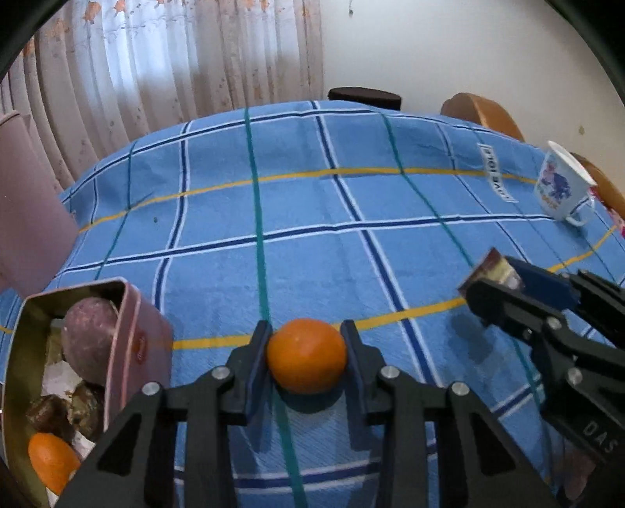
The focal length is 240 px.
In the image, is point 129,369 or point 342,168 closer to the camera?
point 129,369

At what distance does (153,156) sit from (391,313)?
289mm

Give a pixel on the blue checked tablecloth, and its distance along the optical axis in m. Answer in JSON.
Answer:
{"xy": [312, 218], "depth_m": 0.188}

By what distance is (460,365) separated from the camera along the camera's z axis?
0.351 feet

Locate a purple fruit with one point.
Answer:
[92,339]

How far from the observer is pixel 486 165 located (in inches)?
9.07

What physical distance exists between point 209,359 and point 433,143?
1.003 ft

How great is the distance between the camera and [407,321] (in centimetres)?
12.8

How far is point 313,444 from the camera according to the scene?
0.293ft

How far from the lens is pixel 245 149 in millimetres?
223

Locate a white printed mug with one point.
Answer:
(563, 187)

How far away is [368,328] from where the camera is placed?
127 millimetres

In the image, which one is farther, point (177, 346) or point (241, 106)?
point (241, 106)

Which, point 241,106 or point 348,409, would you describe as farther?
point 241,106

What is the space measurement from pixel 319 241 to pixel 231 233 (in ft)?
0.230

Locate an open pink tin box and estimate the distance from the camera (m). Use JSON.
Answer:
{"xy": [128, 324], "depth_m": 0.087}

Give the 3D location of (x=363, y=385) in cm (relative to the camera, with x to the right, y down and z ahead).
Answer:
(2.0, 4.0, 7.3)

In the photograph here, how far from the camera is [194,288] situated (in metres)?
0.149

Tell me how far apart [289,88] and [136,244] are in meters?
1.878

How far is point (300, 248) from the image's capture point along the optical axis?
0.168 metres

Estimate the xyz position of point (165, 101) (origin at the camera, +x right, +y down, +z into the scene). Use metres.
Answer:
(-0.611, -0.723, 0.721)
